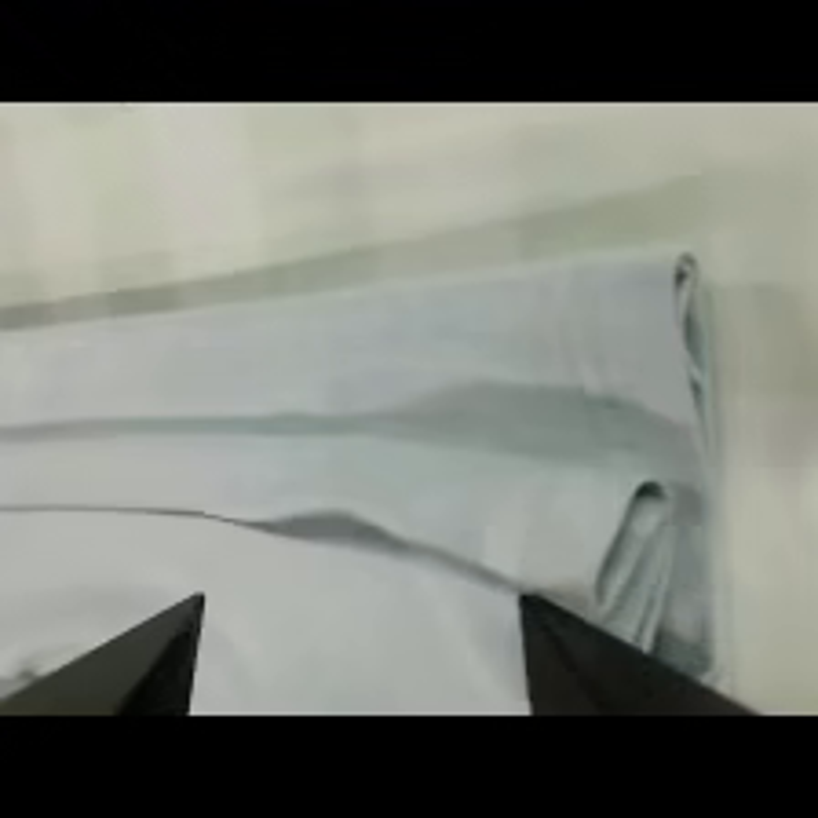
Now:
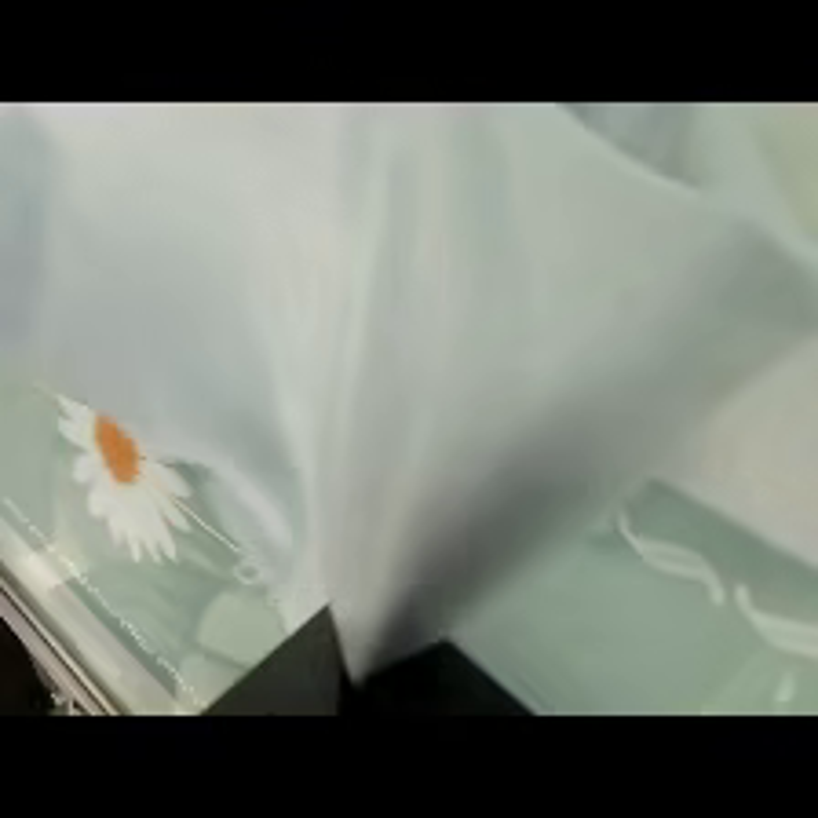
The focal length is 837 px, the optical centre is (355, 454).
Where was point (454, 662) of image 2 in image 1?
on the gripper
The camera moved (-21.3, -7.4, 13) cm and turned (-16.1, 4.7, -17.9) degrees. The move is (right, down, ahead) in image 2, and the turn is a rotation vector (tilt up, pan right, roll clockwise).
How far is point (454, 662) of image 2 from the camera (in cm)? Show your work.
Match in image 1: it moves with the camera, so can't triangulate
Estimated depth ≈ 15.3 cm
